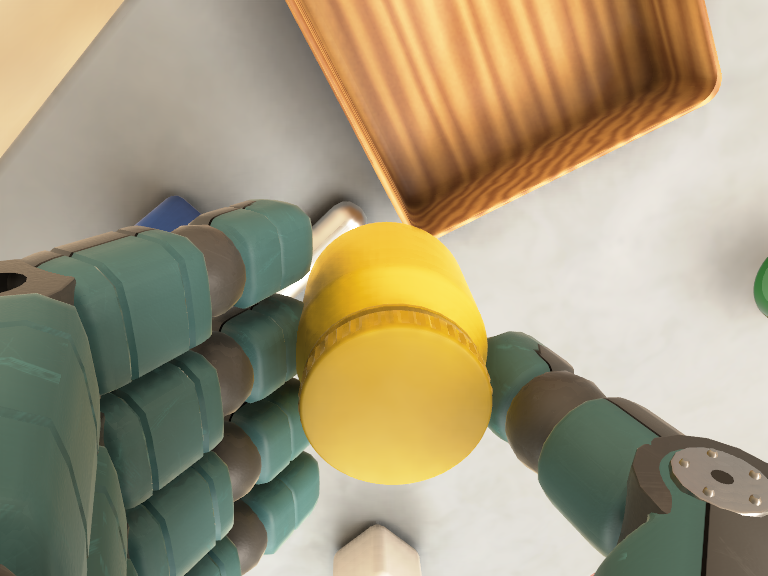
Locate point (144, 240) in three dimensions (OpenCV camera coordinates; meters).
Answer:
(-0.048, -0.010, 0.111)

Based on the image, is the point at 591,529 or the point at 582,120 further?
the point at 582,120

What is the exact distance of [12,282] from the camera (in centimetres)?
10.0

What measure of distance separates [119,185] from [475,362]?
24.3 cm

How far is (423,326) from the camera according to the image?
0.412ft

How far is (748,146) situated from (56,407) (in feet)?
1.148

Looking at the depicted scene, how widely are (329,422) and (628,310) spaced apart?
0.266m

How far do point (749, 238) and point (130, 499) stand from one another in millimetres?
350

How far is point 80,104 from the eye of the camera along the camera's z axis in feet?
0.909

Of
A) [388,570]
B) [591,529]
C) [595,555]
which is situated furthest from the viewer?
[595,555]

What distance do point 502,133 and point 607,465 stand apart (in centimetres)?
21.0

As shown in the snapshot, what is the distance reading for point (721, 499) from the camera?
10.1cm

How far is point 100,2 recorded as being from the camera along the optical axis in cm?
65.9

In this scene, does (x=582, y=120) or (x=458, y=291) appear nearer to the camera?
(x=458, y=291)

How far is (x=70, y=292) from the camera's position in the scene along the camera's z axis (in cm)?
9.3

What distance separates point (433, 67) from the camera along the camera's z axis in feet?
0.904

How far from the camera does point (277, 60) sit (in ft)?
0.897

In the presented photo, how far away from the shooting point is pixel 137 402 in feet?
0.364

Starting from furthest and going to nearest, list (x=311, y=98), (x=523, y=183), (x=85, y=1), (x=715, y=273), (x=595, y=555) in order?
(x=85, y=1) > (x=595, y=555) > (x=715, y=273) > (x=311, y=98) > (x=523, y=183)

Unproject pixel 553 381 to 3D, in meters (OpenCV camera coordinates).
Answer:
(0.044, 0.024, 0.144)

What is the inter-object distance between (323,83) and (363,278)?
17.0 centimetres

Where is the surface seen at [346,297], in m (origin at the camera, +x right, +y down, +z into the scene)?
(-0.010, 0.002, 0.143)

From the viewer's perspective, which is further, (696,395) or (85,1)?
(85,1)
